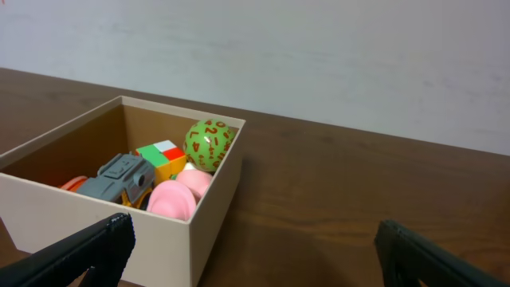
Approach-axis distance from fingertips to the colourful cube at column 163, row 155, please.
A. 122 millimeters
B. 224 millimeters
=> B.
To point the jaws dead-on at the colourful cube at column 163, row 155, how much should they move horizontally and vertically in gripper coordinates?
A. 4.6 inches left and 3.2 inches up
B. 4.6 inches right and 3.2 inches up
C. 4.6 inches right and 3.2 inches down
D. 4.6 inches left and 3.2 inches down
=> D.
